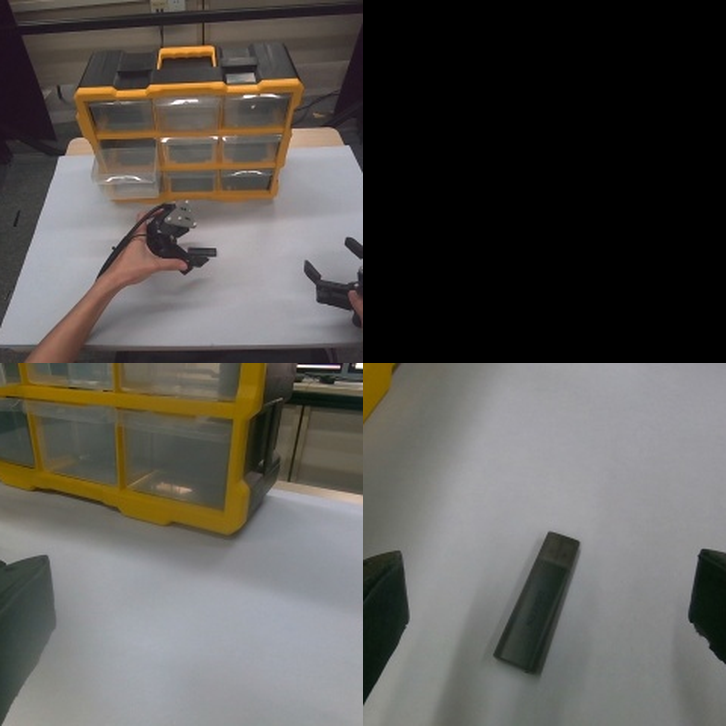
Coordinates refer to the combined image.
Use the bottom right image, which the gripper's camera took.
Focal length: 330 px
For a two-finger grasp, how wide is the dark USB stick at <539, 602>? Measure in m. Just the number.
0.019

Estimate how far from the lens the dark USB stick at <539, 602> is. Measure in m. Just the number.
0.139

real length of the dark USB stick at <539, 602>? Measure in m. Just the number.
0.062

